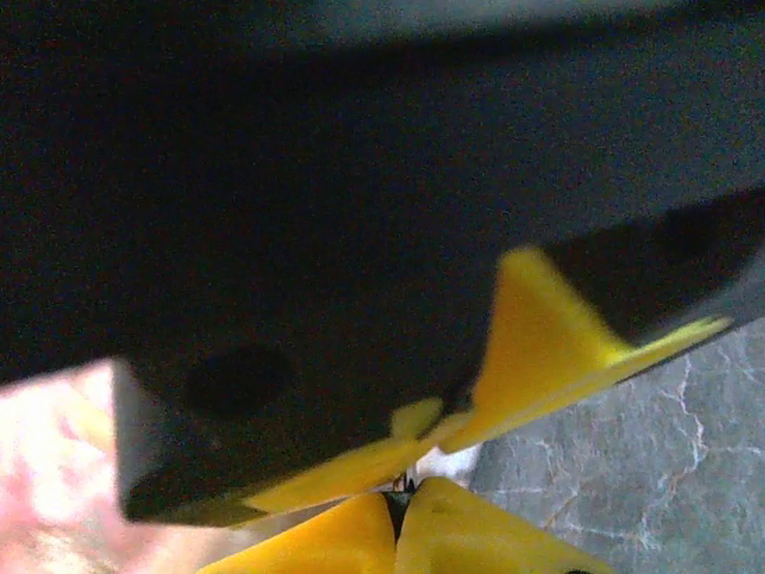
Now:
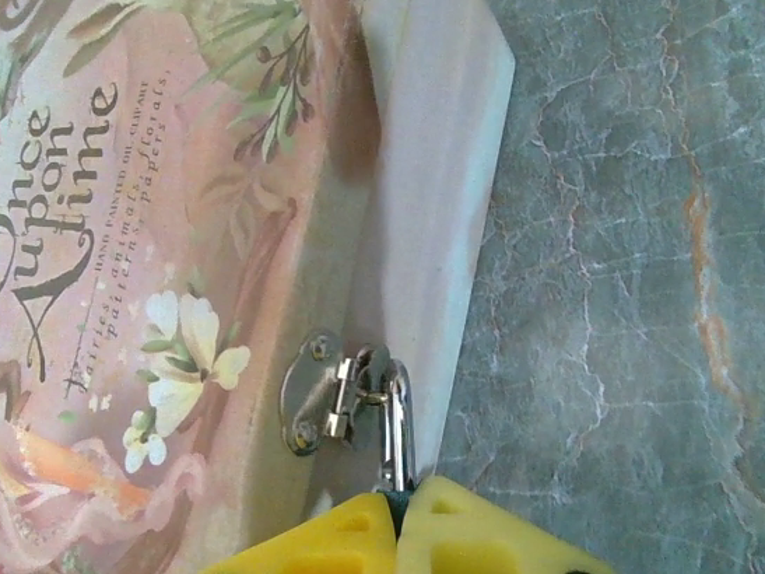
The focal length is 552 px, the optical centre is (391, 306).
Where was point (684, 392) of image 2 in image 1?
out of view
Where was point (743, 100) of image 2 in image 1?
out of view
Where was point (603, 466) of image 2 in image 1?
[698, 514]
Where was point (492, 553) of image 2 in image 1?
on the gripper
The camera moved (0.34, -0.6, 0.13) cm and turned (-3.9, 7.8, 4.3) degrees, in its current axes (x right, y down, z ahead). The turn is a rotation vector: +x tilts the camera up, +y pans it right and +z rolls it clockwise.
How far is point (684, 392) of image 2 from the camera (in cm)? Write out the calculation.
In image 1: out of view, so can't triangulate
Depth: about 13.8 cm
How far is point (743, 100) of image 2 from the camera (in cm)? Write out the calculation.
In image 1: out of view, so can't triangulate
Depth: about 14.4 cm
